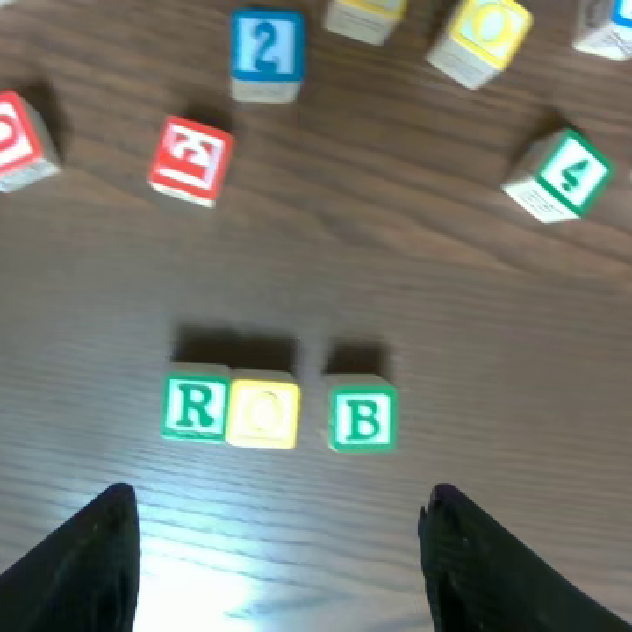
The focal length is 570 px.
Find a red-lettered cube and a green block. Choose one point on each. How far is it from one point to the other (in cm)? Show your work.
Red-lettered cube: at (0, 134), depth: about 23.5 cm
Green block: at (195, 388), depth: about 25.2 cm
Offset across the image: about 13.3 cm
Depth offset = 25.2 - 23.5 = 1.7 cm
Distance = sqrt(offset across the image^2 + depth offset^2) = sqrt(13.3^2 + 1.7^2) = 13.4 cm
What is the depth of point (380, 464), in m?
0.295
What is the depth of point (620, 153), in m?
0.295
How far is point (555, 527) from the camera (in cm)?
30.8
